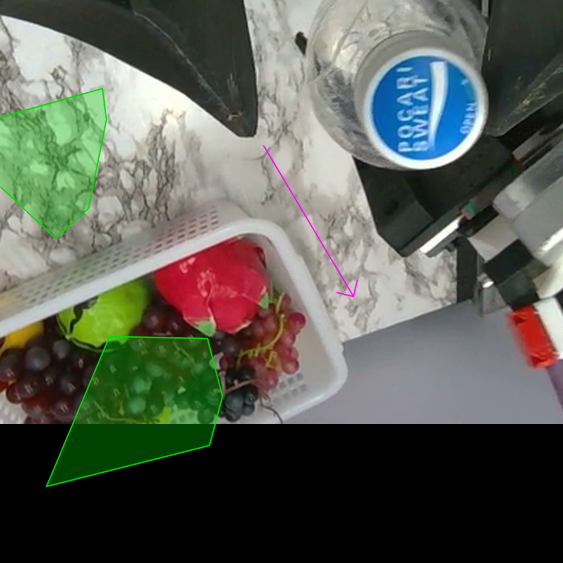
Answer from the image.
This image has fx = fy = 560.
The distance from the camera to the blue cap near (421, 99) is twelve centimetres.
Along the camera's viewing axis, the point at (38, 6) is seven centimetres out.
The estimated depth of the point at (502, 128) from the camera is thirteen centimetres.
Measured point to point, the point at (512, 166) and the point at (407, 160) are ten centimetres apart.
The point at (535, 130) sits twenty-two centimetres from the camera.
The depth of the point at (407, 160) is thirteen centimetres.
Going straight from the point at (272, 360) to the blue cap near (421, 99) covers fifty-one centimetres.
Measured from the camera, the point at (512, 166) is twenty-one centimetres away.
